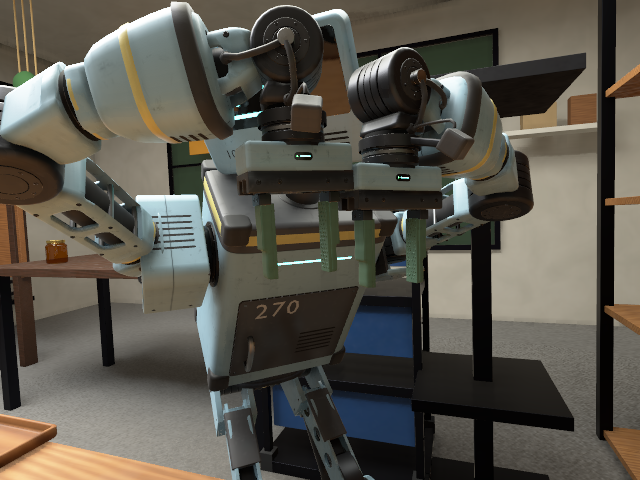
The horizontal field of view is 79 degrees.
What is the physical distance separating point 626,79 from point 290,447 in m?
2.044

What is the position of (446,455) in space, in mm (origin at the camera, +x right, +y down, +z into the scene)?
(562, 957, 1718)

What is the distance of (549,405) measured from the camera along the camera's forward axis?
1137 millimetres

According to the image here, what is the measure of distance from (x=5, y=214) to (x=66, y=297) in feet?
7.358

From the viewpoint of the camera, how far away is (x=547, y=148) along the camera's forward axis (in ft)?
11.595

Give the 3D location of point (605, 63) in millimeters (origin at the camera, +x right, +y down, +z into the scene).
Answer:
(1240, -767, 1680)

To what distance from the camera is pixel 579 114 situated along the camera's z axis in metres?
3.140

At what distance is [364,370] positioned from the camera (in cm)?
164.5

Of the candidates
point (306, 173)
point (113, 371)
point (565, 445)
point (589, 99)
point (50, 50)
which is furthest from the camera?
point (50, 50)

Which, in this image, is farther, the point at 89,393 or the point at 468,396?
the point at 89,393

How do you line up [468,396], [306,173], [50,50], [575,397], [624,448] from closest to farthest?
[306,173] → [468,396] → [624,448] → [575,397] → [50,50]

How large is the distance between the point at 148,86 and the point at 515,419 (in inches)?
48.78

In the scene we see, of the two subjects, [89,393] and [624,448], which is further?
[89,393]

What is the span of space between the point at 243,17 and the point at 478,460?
162.96 inches

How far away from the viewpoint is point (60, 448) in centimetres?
55.9

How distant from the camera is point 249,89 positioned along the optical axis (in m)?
0.389

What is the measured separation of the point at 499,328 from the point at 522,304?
0.389m

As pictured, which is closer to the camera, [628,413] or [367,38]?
[628,413]

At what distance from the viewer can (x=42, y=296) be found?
4599mm

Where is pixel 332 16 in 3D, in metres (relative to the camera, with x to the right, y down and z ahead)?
(0.017, -0.302, 0.523)

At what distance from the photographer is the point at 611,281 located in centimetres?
172.9

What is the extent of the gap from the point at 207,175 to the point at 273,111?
42.9 centimetres

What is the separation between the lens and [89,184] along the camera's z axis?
491 millimetres
